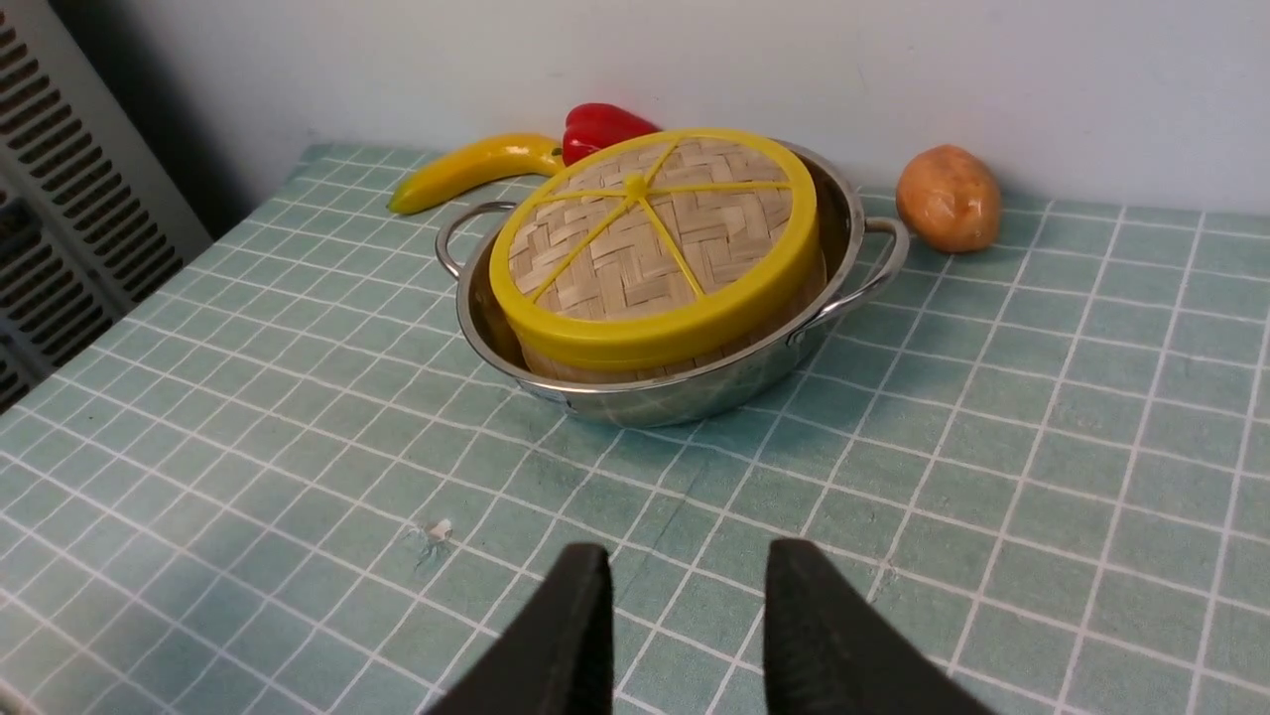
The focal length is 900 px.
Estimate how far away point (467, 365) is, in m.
0.689
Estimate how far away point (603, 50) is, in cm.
76.2
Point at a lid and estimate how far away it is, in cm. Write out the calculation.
Location: (655, 249)
Opposite edges: (501, 306), (815, 194)
Apparent span = sqrt((815 - 501)**2 + (306 - 194)**2) = 333 px
True span ~ 21.4 cm
Distance from the camera = focal length * true span / apparent span = 900 * 21.4 / 333 = 57.8 cm
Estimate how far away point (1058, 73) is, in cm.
59.6
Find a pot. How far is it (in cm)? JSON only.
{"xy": [698, 393], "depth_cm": 53.7}
